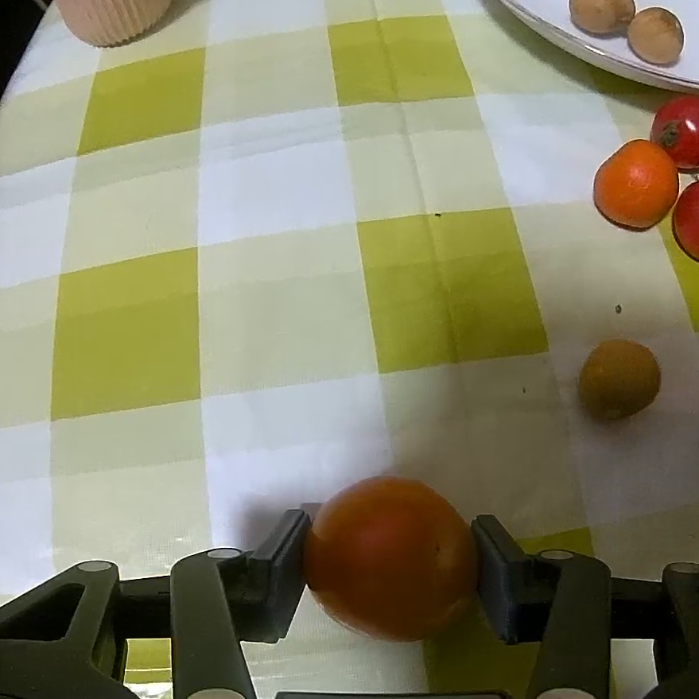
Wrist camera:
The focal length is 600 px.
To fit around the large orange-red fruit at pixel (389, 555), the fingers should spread 36 millimetres.
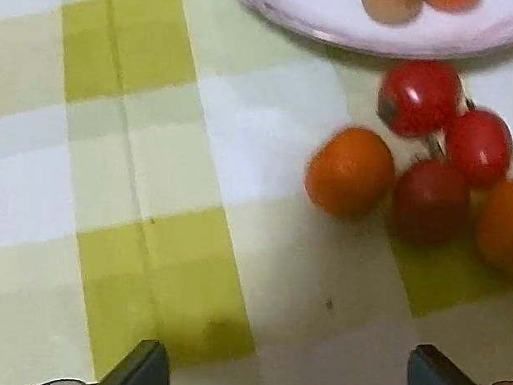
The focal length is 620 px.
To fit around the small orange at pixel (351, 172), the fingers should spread 32 millimetres.
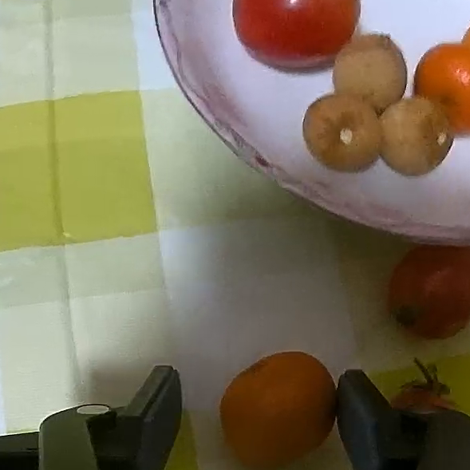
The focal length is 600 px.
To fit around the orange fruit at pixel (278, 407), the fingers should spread 31 millimetres.
